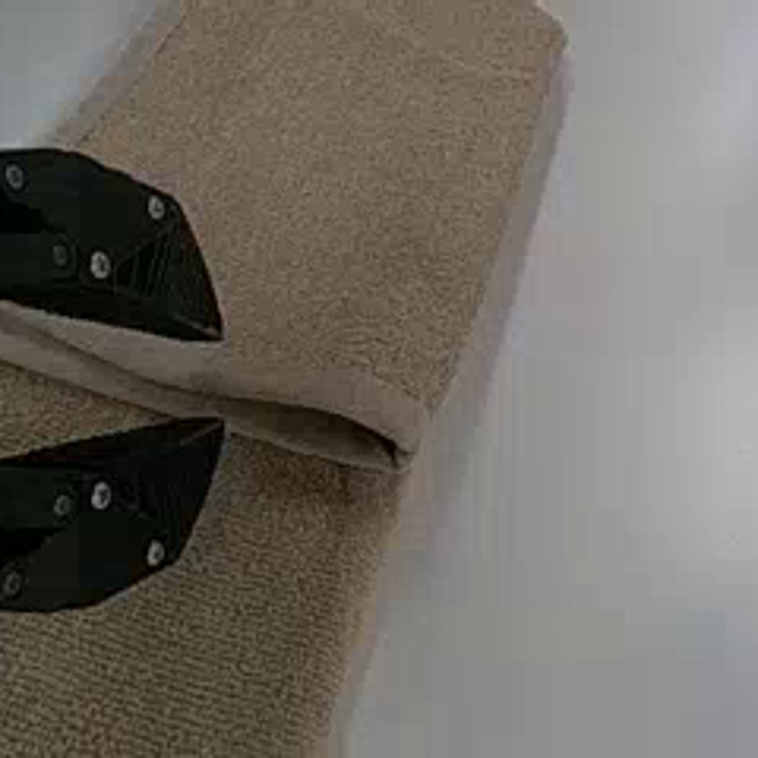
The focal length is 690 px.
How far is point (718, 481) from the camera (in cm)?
28.6
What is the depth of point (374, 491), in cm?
24.1
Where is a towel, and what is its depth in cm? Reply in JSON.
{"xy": [326, 118], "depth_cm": 32.0}
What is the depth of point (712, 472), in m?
0.288
